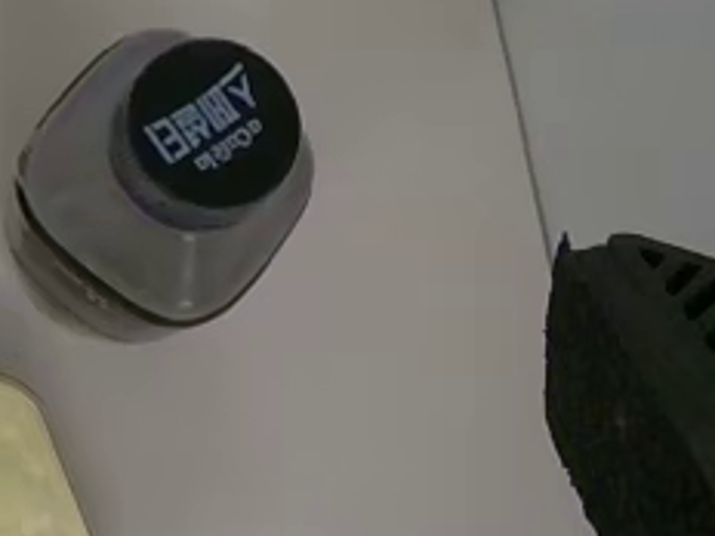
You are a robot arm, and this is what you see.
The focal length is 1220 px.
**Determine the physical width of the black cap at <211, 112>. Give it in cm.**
That'd be about 3.7 centimeters.

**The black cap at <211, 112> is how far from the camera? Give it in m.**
Maybe 0.258 meters.

